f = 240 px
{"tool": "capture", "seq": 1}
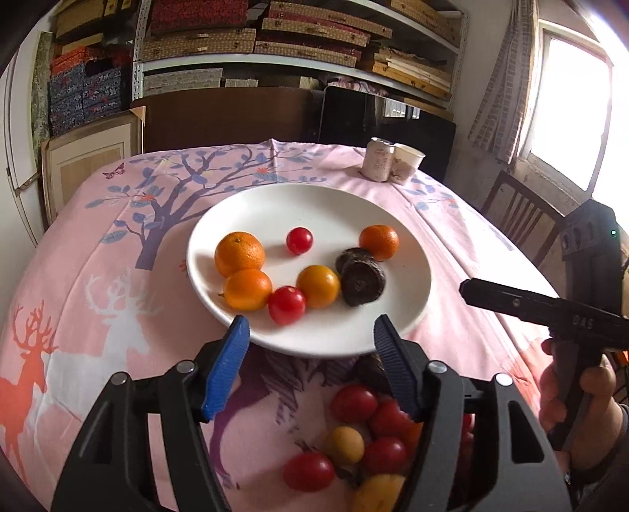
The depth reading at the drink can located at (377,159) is 47.5 cm.
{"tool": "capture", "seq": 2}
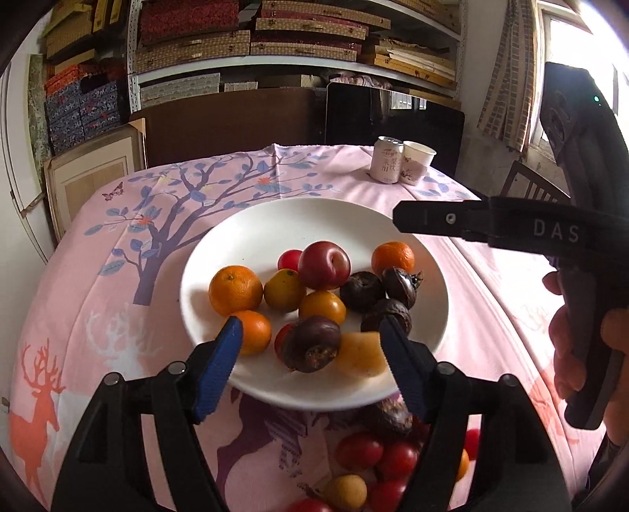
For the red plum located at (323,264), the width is 4.3 cm.
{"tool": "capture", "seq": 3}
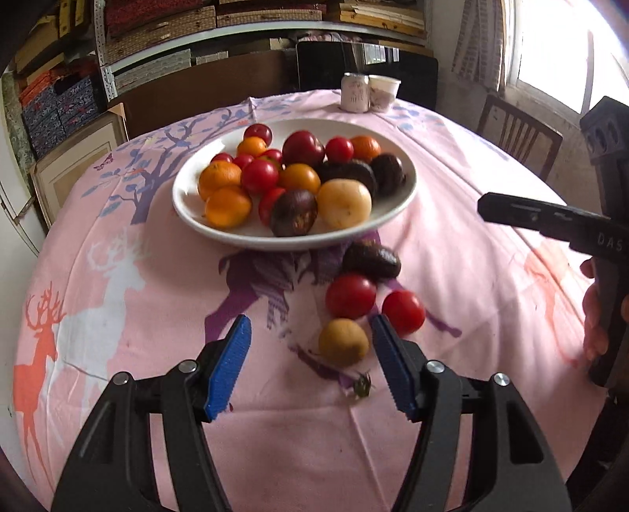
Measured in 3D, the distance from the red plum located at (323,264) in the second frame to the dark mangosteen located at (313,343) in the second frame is 6.2 cm.
